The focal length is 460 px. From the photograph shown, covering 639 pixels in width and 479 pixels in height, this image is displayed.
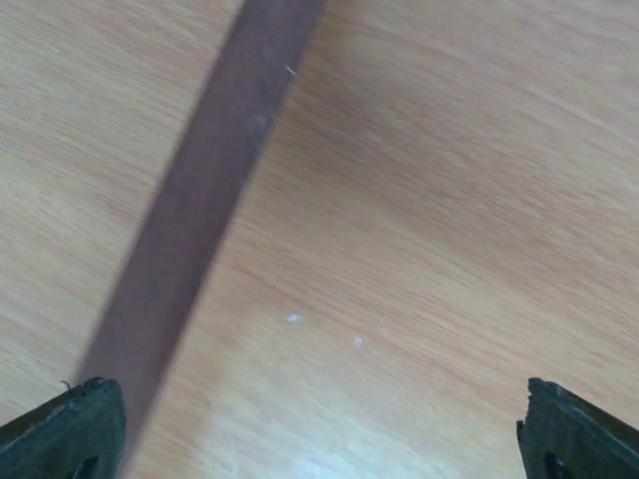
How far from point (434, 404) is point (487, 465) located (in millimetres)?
31

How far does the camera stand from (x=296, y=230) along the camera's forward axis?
0.17 metres

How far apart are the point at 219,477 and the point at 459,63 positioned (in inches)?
7.12

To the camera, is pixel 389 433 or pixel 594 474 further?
pixel 389 433

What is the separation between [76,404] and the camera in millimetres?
79

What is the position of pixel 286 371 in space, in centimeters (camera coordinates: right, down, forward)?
(-1.2, 5.0, 17.1)

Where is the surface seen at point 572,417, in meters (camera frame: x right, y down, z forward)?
(0.042, 0.030, 0.075)

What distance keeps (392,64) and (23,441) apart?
15.9 centimetres

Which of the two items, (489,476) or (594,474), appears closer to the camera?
(594,474)

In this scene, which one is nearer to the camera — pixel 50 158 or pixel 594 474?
pixel 594 474

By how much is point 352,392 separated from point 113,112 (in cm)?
13.9

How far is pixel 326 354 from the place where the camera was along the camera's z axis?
17.1cm

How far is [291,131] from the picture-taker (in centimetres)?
17.1

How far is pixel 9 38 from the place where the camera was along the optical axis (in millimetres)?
171

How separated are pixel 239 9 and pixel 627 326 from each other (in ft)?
0.62

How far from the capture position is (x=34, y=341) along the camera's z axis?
0.561ft

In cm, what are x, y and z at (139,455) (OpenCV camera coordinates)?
(-6.9, 8.2, 17.1)

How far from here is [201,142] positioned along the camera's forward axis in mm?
171

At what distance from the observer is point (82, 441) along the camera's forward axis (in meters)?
0.08

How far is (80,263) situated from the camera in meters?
0.17

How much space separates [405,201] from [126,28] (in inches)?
4.87
